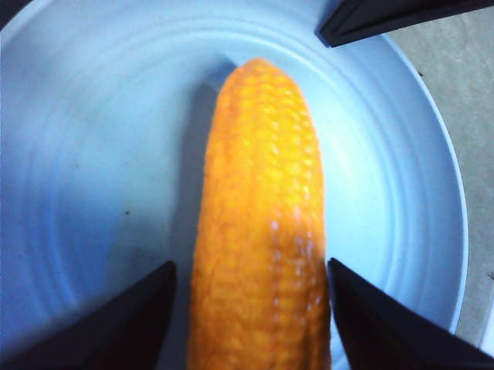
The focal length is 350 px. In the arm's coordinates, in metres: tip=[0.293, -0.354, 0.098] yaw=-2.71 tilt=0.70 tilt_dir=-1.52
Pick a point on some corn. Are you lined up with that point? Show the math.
Corn: pixel (258, 216)
Where the gripper would land if lowered straight down: (255, 269)
Gap right in the image: about -0.004 m
Gap up in the image: about 0.015 m
Image right, in the arm's axes = (cos(yaw), sin(yaw)) = (cos(-2.71), sin(-2.71)) = (-0.908, -0.418)
Image up, in the arm's axes = (-sin(yaw), cos(yaw)) = (0.418, -0.908)
Move = gap right * image right + gap up * image up = -0.004 * (-0.908, -0.418) + 0.015 * (0.418, -0.908) = (0.010, -0.012) m
Target = tip + move = (0.293, -0.354) + (0.010, -0.012) = (0.303, -0.366) m
Length of the move = sqrt(0.010^2 + (-0.012)^2) = 0.016 m
Lined up (within 0.02 m)? 0.016 < 0.02, so yes
